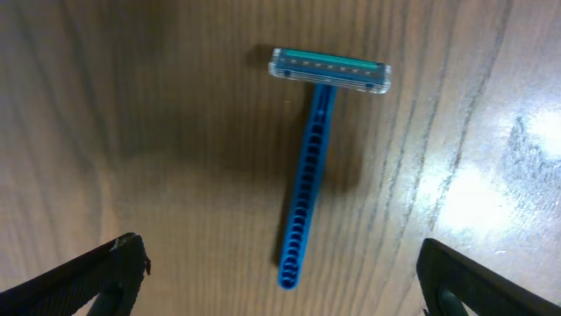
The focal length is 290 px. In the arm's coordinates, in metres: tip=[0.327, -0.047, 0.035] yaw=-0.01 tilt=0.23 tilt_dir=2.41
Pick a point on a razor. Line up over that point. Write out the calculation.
Razor: at (312, 175)
Going straight down, the gripper lands at: (292, 208)
Error right in the picture ≈ 0.008 m
Error up in the picture ≈ 0.016 m
Picture right, in the arm's axes = (cos(yaw), sin(yaw)) = (cos(-0.01), sin(-0.01)) = (1.000, -0.010)
Picture up, in the arm's axes = (-sin(yaw), cos(yaw)) = (0.010, 1.000)
Move = error right × picture right + error up × picture up = 0.008 × (1.000, -0.010) + 0.016 × (0.010, 1.000) = (0.008, 0.016) m
New position = tip + move = (0.327, -0.047) + (0.008, 0.016) = (0.335, -0.031) m
Distance to move = √(0.008² + 0.016²) = 0.018 m
Lined up before the move (within 0.02 m)? 0.018 < 0.02, so yes
